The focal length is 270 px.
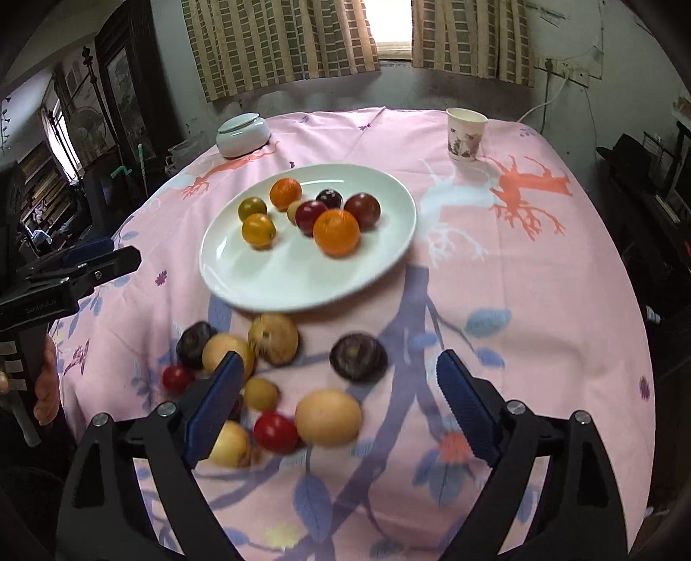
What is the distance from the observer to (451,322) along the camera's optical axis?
21.1cm

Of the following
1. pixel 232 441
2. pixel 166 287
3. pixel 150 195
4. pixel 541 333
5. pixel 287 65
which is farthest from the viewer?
pixel 150 195

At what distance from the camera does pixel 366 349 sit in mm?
194

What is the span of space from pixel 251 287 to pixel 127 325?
0.203 meters

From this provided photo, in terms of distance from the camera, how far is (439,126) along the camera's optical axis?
19.41 inches

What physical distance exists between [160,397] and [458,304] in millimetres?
299

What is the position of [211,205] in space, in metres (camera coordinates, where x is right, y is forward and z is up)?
(-0.233, 0.418, 0.136)

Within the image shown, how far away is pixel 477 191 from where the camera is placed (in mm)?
322

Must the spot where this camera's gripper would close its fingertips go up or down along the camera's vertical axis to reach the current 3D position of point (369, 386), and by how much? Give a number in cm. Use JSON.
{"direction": "down", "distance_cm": 4.4}

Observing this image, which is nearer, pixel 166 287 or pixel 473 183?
pixel 166 287

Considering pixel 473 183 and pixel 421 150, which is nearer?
pixel 473 183

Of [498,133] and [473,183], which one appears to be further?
[498,133]

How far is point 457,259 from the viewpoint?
0.832 ft

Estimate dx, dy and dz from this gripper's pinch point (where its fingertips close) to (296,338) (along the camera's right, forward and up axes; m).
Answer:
(-0.038, 0.081, -0.009)

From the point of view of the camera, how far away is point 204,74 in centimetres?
92.8

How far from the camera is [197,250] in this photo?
1.130ft

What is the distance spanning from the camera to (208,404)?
75 millimetres

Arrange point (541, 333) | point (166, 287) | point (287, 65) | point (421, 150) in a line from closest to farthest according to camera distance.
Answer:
point (541, 333) → point (166, 287) → point (421, 150) → point (287, 65)

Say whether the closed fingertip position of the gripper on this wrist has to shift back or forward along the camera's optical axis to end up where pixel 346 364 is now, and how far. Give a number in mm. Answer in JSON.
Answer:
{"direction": "forward", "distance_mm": 63}

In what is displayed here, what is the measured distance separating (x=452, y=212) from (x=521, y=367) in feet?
0.673

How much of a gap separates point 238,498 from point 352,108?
1323 millimetres

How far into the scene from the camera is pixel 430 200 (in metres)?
0.330

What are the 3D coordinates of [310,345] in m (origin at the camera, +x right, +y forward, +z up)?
(-0.027, 0.225, -0.055)

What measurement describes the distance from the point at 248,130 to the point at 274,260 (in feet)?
1.401

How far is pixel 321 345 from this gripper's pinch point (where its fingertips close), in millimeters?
98

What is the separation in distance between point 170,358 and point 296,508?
194 millimetres

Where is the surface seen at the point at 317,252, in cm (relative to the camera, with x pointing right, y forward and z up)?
(-2.7, 28.9, 3.3)
